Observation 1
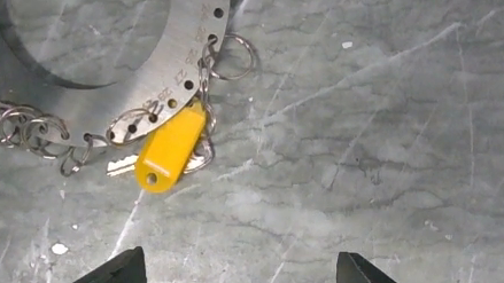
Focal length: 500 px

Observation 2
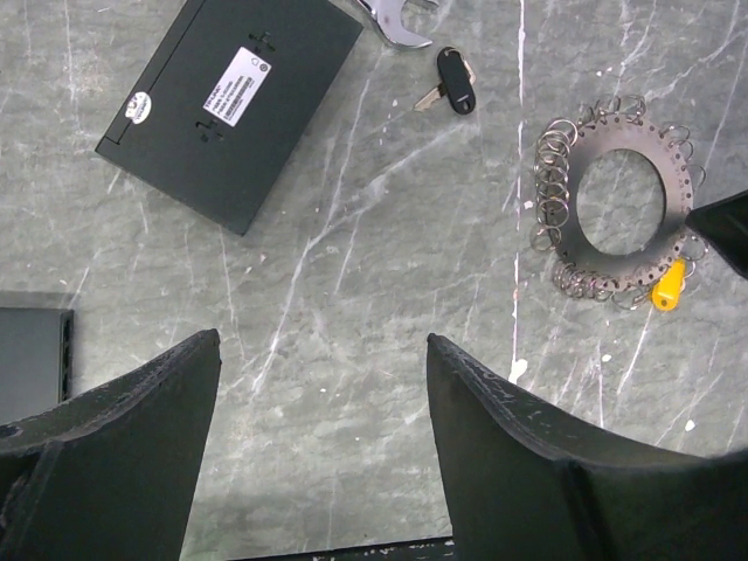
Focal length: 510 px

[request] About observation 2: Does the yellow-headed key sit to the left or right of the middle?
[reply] Right.
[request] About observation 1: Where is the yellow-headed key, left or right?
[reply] Left.
